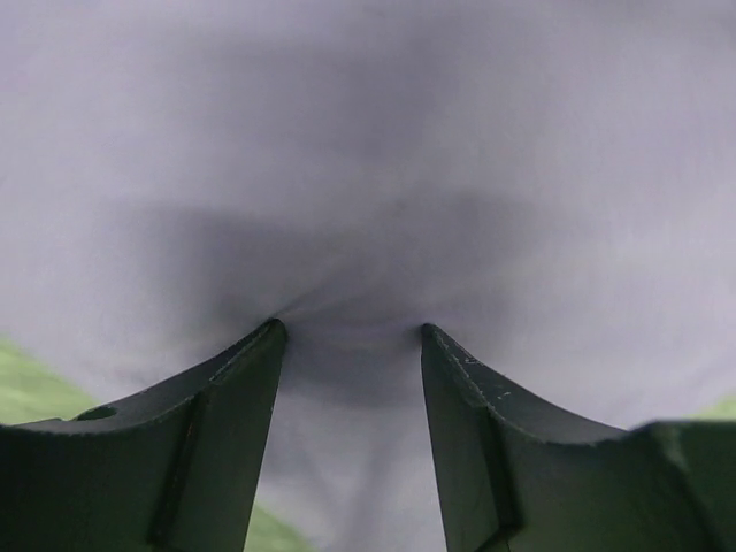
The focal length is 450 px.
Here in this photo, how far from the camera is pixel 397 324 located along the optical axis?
0.16 m

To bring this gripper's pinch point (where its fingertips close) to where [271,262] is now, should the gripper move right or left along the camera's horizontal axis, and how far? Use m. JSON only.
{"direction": "left", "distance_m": 0.025}

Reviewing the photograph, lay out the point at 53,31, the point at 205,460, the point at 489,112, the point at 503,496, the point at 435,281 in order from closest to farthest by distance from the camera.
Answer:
the point at 503,496 → the point at 205,460 → the point at 53,31 → the point at 489,112 → the point at 435,281

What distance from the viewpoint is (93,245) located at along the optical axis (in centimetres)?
13.5

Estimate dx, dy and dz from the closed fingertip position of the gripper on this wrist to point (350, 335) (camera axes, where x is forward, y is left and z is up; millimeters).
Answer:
(11, 0, -2)

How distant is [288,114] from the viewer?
0.13 m

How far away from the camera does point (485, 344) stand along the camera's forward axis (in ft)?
0.57

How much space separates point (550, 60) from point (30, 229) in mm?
162

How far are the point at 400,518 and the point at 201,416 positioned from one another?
0.16 m

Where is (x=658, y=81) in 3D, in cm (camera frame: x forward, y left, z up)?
(14.2, -9.3, 6.3)

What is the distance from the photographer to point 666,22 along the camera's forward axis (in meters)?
0.14

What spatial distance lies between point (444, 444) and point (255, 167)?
0.09 m

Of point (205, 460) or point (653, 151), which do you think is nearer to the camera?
point (205, 460)

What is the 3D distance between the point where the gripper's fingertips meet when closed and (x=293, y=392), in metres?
0.04

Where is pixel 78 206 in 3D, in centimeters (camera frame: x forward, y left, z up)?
(13.0, 8.4, 2.1)

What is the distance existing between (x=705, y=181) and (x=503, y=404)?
136 millimetres

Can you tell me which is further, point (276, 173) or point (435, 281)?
point (435, 281)

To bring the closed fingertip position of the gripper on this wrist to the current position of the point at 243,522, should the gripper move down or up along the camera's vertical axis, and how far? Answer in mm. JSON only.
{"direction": "down", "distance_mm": 43}

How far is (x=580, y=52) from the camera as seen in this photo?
13.5 centimetres

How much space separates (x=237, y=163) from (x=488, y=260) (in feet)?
0.29

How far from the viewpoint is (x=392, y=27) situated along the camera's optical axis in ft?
0.41

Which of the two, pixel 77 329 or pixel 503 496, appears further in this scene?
pixel 77 329

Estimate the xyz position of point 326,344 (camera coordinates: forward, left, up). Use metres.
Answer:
(0.160, 0.014, -0.023)

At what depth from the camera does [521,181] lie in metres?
0.15

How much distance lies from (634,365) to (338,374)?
0.13 m

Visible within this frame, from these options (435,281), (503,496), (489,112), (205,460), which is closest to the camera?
(503,496)

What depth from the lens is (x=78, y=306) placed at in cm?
14.2
